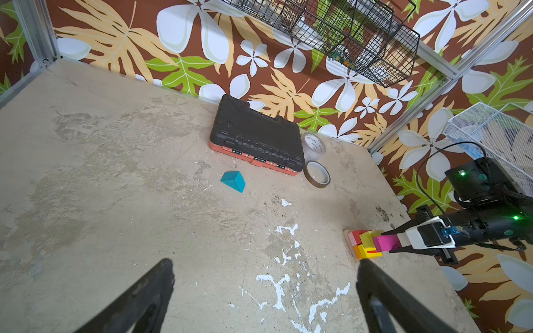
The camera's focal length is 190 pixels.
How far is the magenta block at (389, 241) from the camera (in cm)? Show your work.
True size ≈ 5.2 cm
Opposite edges: (374, 245), (398, 240)
Size in the image = √((398 - 374)² + (245 - 240)²) = 25 px
Distance = focal length · true size / size in the image = 190 · 5.2 / 25 = 39.5 cm
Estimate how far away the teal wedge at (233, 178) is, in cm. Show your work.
True size ≈ 5.7 cm
Opposite edges: (224, 173), (245, 185)
Size in the image = √((245 - 224)² + (185 - 173)²) = 24 px
Distance = focal length · true size / size in the image = 190 · 5.7 / 24 = 45.1 cm
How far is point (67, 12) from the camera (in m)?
0.431
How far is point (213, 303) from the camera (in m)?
0.297
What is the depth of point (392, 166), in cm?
86.1
